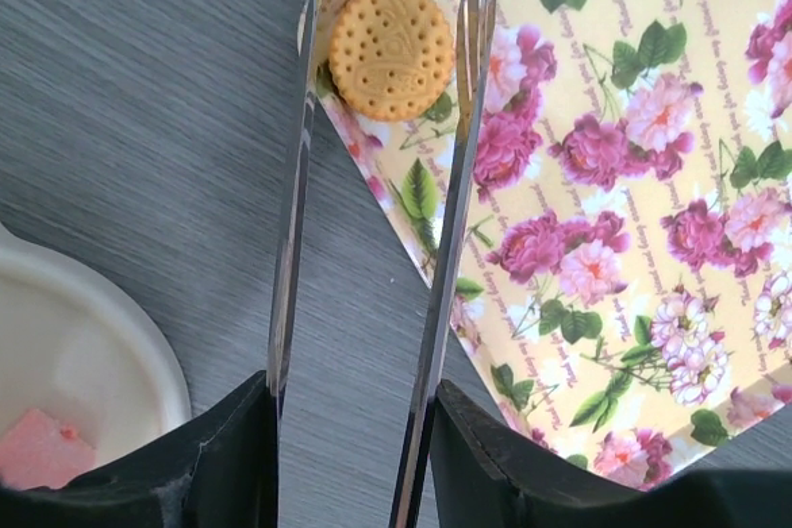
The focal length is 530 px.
To bring the floral tray at (622,318) to the biscuit at (391,46), is the motion to the right or to the left in the image? -> left
Which way does the floral tray at (622,318) have to go in the picture to reach the biscuit at (391,46)? Up or down? -> up
